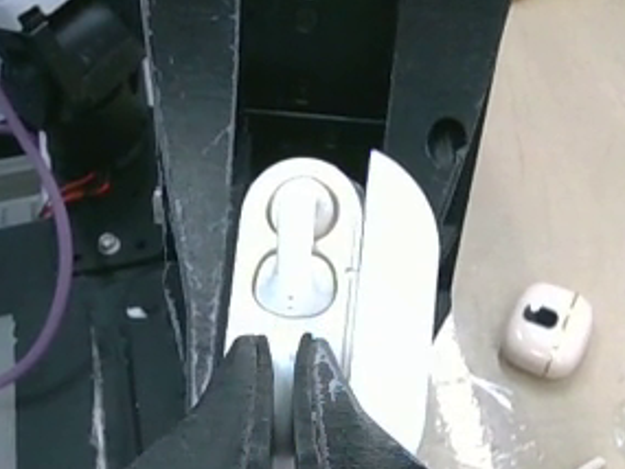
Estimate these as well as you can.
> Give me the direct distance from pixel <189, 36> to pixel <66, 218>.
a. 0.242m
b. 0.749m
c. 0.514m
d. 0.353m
d.
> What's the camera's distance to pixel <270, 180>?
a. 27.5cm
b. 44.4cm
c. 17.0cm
c.
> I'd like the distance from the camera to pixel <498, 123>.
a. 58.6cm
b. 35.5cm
a.
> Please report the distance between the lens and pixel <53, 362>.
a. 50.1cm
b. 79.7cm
a.
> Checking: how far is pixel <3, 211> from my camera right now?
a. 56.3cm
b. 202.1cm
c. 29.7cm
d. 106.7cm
a.
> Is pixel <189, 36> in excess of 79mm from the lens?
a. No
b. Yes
b.
